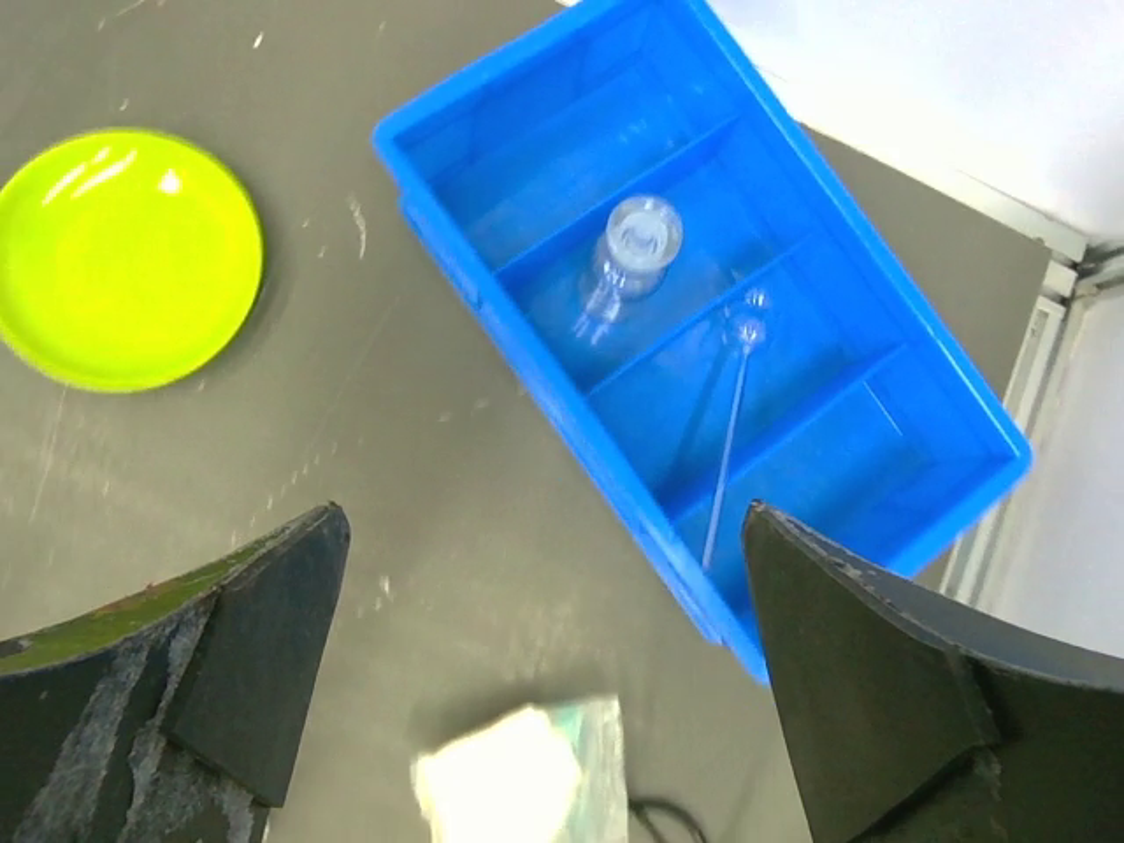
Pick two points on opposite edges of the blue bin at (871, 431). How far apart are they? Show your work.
Actual size: about 20.6 cm
Edge pixels: (549, 418), (853, 202)
Size in pixels = sqrt((853 - 549)^2 + (418 - 202)^2) = 373 px
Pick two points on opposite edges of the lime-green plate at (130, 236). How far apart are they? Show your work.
Actual size: about 15.1 cm
Edge pixels: (131, 130), (131, 390)
Size in pixels = 390 - 130 = 260 px
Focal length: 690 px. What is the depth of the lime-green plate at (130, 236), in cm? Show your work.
Distance = focal length * actual size / size in pixels = 690 * 15.1 / 260 = 40.1 cm
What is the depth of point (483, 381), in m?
0.423
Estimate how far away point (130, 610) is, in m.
0.088
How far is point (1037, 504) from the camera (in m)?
0.494
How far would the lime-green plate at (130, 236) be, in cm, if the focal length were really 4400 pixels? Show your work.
Distance = focal length * actual size / size in pixels = 4400 * 15.1 / 260 = 255.5 cm
